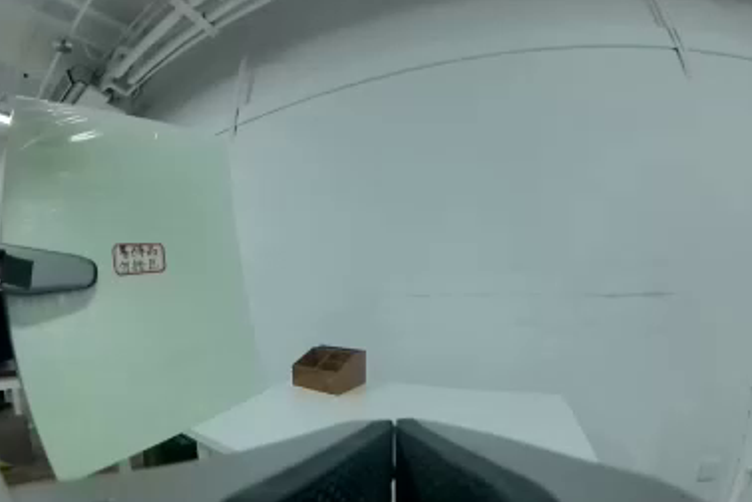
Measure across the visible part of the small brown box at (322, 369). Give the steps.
Actual span ≈ 23.9 cm
Endpoints: (293, 369), (365, 369)
Span in pixels = 365 − 293 = 72 px
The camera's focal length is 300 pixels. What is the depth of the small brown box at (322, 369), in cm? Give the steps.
Distance = focal length × actual span / span in pixels = 300 × 23.9 / 72 = 99.6 cm
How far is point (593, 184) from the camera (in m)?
0.984
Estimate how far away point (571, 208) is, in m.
1.014
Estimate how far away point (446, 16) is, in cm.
127.3
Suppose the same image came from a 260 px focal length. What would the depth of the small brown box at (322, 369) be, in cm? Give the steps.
Distance = focal length × actual span / span in pixels = 260 × 23.9 / 72 = 86.3 cm
